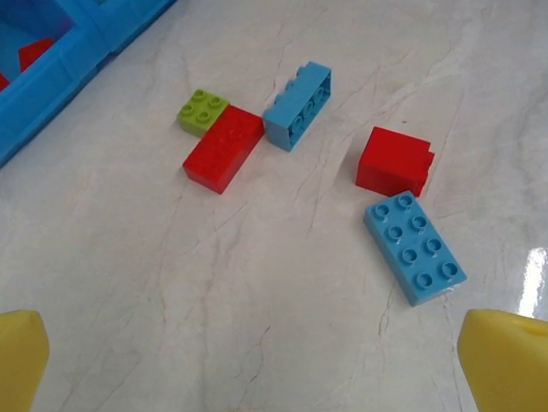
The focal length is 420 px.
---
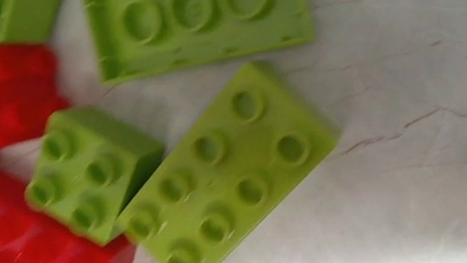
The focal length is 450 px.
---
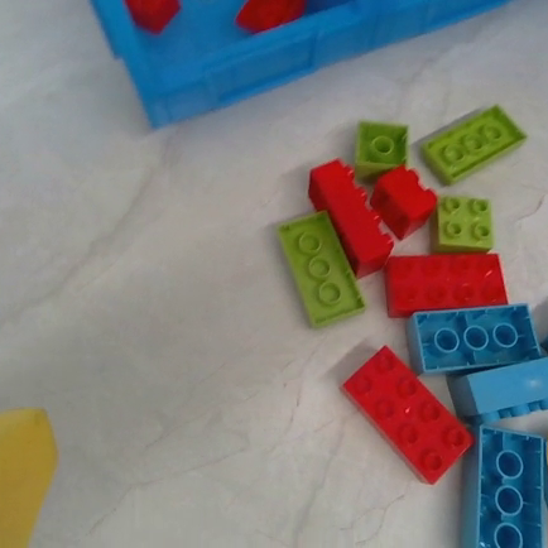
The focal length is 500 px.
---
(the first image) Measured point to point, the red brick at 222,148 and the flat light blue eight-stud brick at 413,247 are 5.7 inches apart.
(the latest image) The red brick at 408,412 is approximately 1.3 inches in width.
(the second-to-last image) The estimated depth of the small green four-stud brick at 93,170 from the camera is 5.2 inches.
